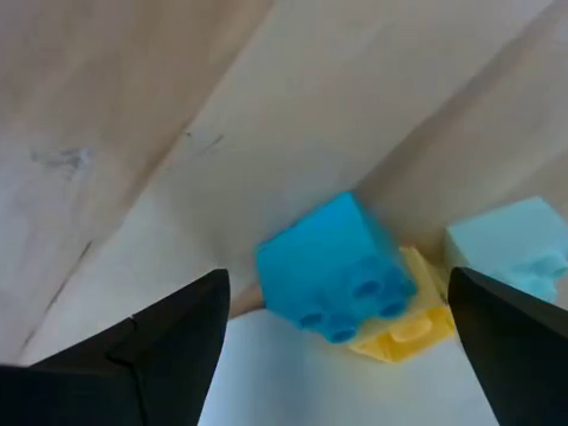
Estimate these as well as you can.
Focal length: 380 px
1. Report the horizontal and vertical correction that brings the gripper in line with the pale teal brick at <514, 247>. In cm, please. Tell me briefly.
5.0 cm right and 0.9 cm up in the tool frame.
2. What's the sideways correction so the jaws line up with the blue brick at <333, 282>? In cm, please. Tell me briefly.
My estimate is 0.4 cm left.
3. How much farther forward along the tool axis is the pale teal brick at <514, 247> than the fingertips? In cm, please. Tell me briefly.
0.6 cm along the approach axis.
